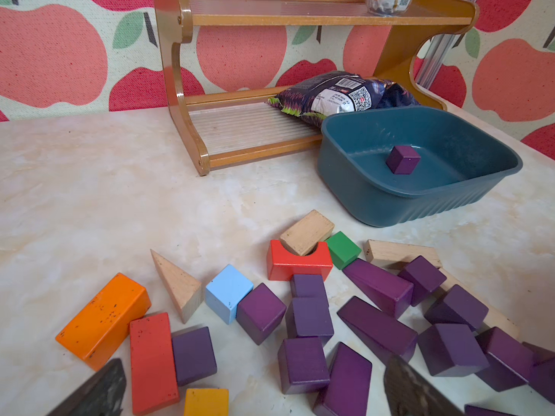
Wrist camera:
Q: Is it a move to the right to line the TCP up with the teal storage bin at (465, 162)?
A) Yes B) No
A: A
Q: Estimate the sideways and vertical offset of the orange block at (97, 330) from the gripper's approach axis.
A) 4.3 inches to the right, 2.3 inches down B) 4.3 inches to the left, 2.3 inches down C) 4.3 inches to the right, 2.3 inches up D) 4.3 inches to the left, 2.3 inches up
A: B
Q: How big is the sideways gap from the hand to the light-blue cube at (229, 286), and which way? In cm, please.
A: 1.8 centimetres to the left
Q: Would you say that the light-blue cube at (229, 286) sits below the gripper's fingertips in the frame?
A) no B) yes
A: A
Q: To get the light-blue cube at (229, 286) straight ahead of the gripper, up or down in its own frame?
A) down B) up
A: A
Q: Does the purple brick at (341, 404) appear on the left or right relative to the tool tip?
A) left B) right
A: B
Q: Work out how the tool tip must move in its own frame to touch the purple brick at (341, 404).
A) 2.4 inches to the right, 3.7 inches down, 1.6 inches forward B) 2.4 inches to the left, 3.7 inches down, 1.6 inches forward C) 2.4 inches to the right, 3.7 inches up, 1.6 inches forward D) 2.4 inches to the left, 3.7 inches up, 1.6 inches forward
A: A
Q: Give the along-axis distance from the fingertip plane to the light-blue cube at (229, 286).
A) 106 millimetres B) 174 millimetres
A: A
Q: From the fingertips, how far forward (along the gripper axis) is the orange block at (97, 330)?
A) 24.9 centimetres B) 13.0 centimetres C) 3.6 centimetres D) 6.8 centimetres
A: D
